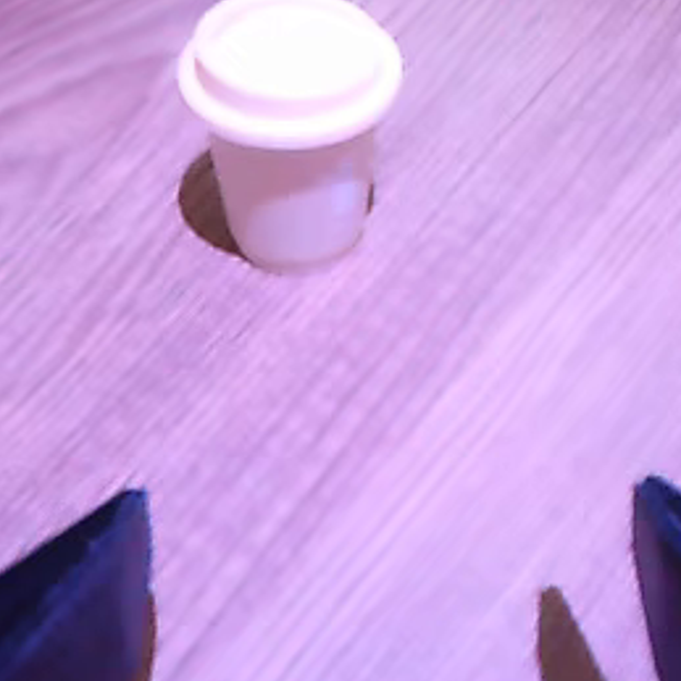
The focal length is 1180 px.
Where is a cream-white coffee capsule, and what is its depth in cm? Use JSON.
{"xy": [293, 130], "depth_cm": 18.4}
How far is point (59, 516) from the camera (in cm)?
17.7
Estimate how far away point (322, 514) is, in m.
0.18
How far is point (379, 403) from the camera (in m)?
0.19
